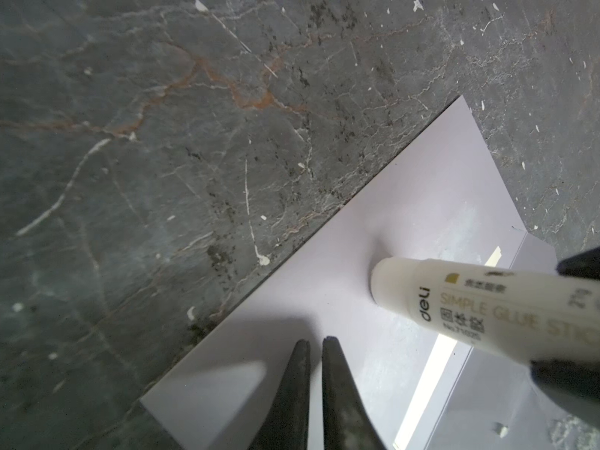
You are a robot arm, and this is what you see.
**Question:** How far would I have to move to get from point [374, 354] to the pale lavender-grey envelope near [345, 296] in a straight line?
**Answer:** 2.9 cm

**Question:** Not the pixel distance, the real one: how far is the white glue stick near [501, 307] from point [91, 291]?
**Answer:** 11.6 cm

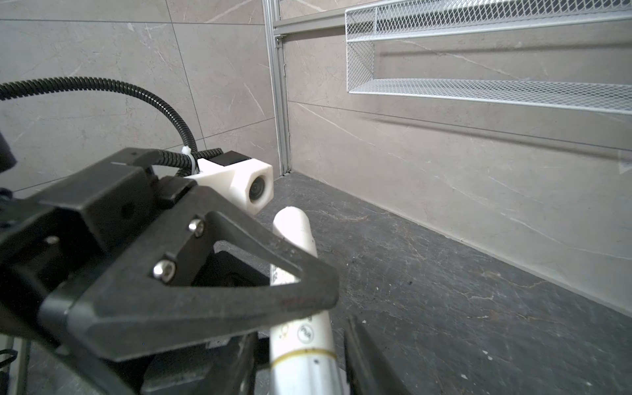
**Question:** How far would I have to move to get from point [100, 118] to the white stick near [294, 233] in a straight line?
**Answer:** 59.0 cm

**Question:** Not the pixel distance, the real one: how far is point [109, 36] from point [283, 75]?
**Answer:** 44.1 cm

